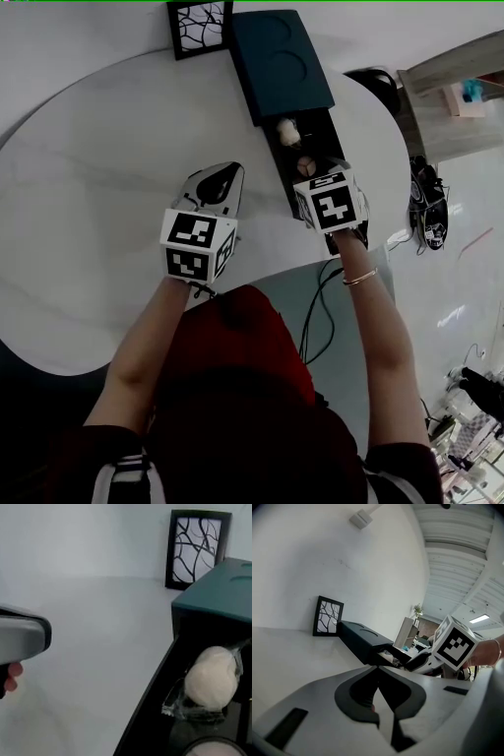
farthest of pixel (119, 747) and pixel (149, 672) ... pixel (149, 672)
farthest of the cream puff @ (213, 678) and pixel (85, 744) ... pixel (85, 744)
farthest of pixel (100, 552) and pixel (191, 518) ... pixel (100, 552)
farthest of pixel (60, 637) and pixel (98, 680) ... pixel (60, 637)
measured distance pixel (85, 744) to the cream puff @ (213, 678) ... 11.8 cm
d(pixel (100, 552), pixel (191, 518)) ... 25.2 cm
